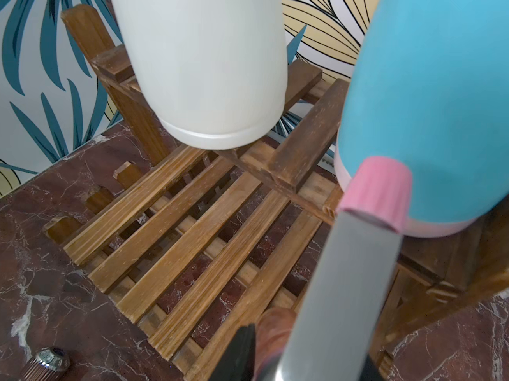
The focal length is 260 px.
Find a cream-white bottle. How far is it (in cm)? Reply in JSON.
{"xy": [197, 12], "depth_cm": 10.3}
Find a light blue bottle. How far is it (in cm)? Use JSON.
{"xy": [493, 44], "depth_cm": 6.7}
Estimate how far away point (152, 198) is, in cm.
28.3
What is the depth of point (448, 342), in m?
0.350
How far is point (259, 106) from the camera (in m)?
0.143
